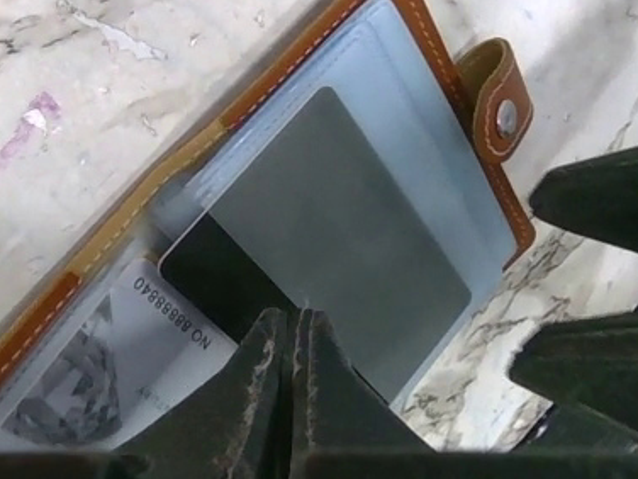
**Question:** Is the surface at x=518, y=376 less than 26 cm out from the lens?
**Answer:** Yes.

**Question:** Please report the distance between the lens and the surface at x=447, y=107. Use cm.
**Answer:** 18.6 cm.

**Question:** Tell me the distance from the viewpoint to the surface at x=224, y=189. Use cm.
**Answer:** 15.4 cm.

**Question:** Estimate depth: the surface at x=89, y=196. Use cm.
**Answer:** 14.8 cm.

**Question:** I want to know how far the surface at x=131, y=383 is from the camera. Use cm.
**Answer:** 15.5 cm.

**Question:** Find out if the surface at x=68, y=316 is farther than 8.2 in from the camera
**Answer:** No.

